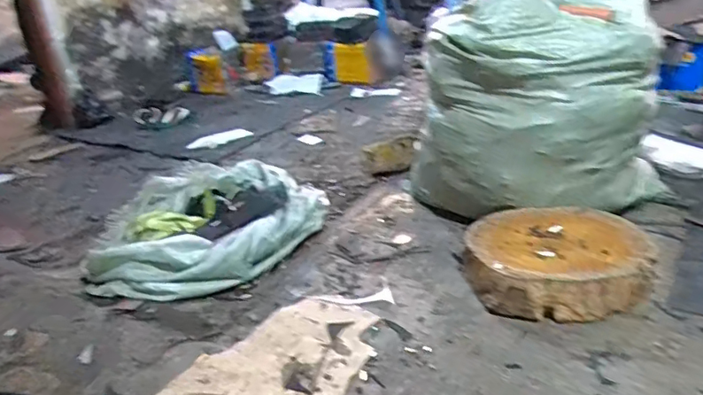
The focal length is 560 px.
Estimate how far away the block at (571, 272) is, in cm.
119.4
